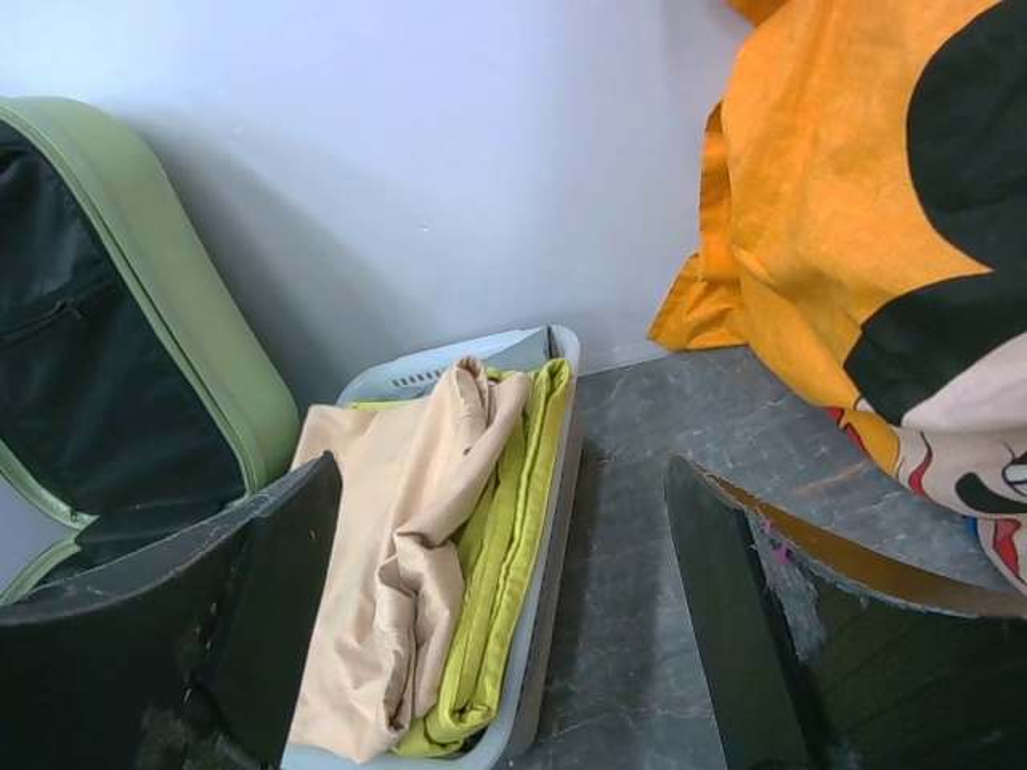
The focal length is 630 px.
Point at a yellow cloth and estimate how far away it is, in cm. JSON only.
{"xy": [498, 544], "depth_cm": 39.3}
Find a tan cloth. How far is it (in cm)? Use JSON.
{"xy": [414, 461], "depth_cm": 45.5}
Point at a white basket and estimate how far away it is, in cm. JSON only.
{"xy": [507, 737], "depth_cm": 33.2}
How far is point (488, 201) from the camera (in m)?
0.539
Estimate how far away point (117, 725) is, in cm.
6.5
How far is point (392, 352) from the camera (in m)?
0.703
